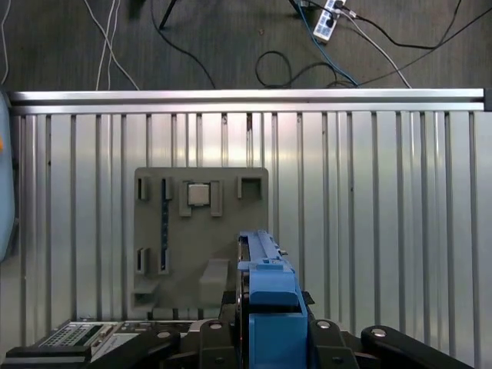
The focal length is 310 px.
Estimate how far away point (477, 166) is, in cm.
48.7
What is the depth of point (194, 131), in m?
0.48
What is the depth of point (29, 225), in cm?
47.8
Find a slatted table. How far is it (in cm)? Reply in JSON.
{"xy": [369, 192], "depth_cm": 48.5}
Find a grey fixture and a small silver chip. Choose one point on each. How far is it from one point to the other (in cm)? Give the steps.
Grey fixture: at (202, 231), depth: about 47.0 cm
Small silver chip: at (198, 194), depth: about 46.3 cm
Offset across the image: about 5.7 cm
Depth offset = 47.0 - 46.3 = 0.7 cm
Straight-line distance = sqrt(offset across the image^2 + depth offset^2) = sqrt(5.7^2 + 0.7^2) = 5.7 cm
